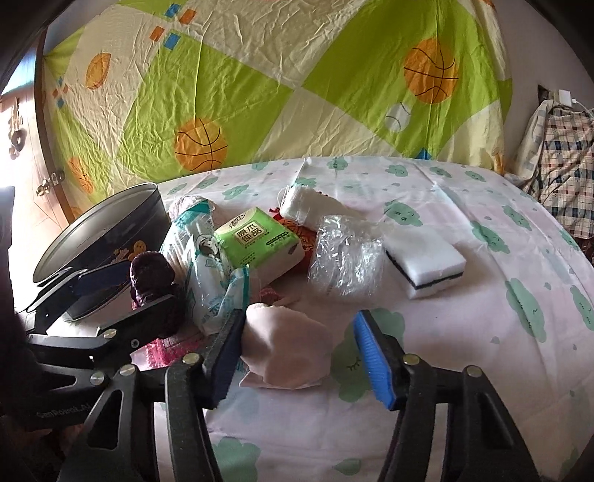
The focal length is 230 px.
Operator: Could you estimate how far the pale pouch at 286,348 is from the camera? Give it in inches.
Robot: The pale pouch at 286,348 sits about 3.9 inches away.
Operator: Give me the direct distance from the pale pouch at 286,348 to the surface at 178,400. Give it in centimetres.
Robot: Estimated: 5.7 centimetres.
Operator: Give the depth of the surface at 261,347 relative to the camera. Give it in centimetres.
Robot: I'd say 9.9 centimetres.
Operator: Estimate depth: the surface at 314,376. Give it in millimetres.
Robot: The surface at 314,376 sits about 104 millimetres away.
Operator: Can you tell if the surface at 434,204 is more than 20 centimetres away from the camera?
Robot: yes
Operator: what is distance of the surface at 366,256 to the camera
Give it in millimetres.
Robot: Maybe 155 millimetres.
